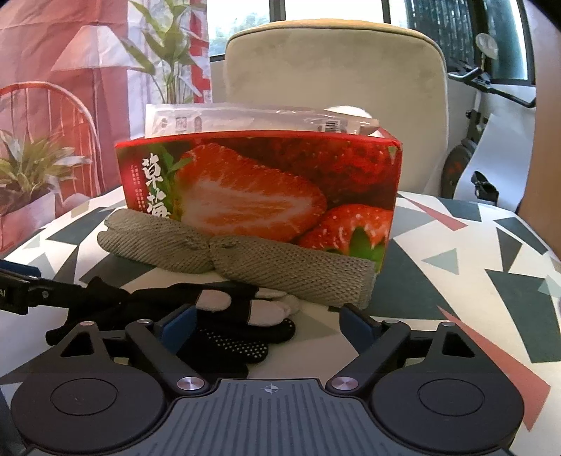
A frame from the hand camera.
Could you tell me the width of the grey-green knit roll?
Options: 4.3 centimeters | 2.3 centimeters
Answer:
4.3 centimeters
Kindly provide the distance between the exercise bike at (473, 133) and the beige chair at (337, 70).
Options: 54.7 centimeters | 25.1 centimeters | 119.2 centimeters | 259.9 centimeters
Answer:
119.2 centimeters
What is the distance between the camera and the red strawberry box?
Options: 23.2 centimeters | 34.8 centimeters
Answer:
23.2 centimeters
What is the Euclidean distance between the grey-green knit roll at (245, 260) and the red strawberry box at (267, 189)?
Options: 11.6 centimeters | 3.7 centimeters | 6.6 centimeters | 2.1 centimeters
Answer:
6.6 centimeters
